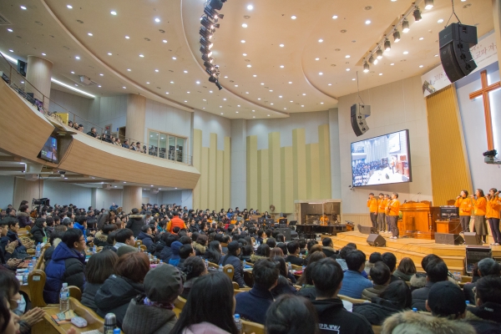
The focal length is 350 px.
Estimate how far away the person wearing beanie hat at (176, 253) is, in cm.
499.2
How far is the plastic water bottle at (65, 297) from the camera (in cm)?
287.7
